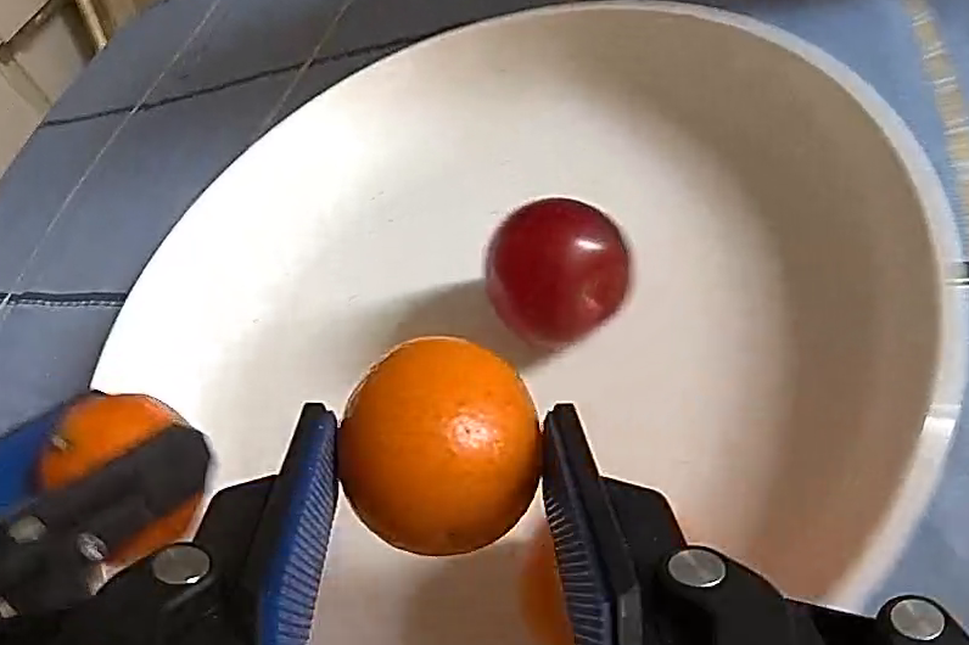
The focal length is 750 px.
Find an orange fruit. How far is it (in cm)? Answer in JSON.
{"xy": [440, 426], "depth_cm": 10.9}
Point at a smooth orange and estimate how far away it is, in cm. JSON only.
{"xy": [102, 426], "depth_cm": 16.4}
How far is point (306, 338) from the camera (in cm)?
25.1
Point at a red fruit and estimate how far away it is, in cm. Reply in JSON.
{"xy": [555, 261], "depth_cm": 18.2}
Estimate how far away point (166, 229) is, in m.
0.360
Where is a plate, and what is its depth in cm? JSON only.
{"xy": [778, 371], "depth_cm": 17.1}
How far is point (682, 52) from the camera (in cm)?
23.5
